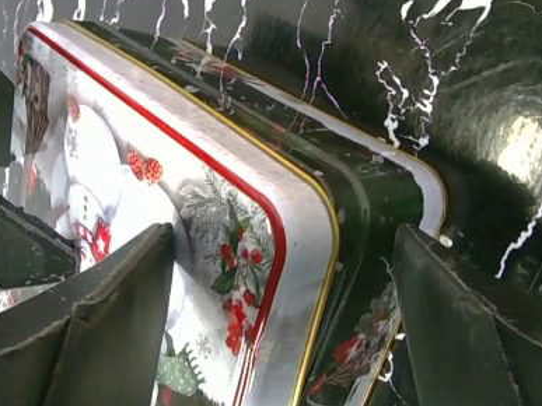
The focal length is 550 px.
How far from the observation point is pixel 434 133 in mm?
169

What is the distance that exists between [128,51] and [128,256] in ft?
0.324

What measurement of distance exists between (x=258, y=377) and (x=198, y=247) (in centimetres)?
3.6

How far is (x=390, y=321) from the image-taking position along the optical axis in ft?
0.539

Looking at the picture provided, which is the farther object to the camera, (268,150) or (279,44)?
(279,44)

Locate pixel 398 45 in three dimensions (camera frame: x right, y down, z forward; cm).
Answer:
(4.2, -5.2, 17.6)

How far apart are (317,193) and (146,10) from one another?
0.648 ft

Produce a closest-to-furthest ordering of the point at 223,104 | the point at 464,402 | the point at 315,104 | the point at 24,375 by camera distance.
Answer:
the point at 24,375 → the point at 464,402 → the point at 223,104 → the point at 315,104

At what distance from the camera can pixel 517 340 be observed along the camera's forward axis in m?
0.073

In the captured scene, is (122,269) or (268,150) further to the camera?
(268,150)

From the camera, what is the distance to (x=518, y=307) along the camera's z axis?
8.8cm

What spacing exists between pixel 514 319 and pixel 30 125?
0.199 meters

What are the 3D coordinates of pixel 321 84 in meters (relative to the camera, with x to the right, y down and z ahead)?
(0.019, -0.044, 0.200)

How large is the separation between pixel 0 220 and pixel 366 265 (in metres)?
0.118

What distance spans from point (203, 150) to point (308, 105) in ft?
0.222

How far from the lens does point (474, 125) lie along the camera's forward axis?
0.524 ft

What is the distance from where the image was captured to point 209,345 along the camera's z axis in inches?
5.66

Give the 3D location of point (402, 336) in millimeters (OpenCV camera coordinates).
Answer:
(43, 44, 183)

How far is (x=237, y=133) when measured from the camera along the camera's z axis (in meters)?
0.146

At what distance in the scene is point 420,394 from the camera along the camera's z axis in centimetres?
12.2

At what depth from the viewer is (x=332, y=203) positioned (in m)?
0.127

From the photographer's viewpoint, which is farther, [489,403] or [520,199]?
[520,199]

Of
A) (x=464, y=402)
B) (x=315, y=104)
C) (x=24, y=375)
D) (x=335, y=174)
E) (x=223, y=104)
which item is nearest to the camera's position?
(x=24, y=375)
